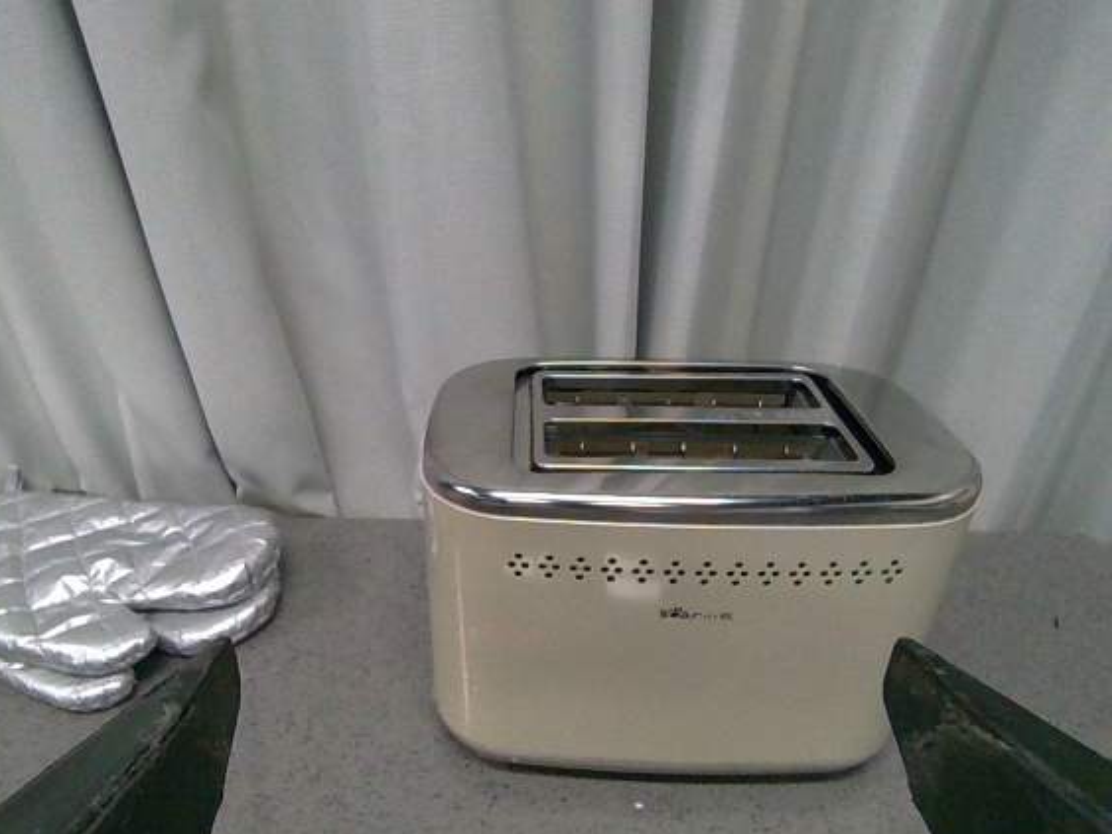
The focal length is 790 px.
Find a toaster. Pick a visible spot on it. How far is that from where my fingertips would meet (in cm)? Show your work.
Where the fingertips would meet: pixel (543, 659), depth ≈ 10.0 cm
Toaster: pixel (685, 553), depth ≈ 32.6 cm
Ahead = object depth − fingertip depth = 32.6 − 10.0 = 22.6 cm
Right of the fingertips ≈ 7.6 cm
Down from the fingertips ≈ 0.7 cm
Distance = √(ahead² + right² + down²) = √(22.6² + 7.6² + 0.7²) = 23.9 cm
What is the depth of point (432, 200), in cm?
48.3
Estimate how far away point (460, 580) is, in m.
0.352
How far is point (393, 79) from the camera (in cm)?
44.7
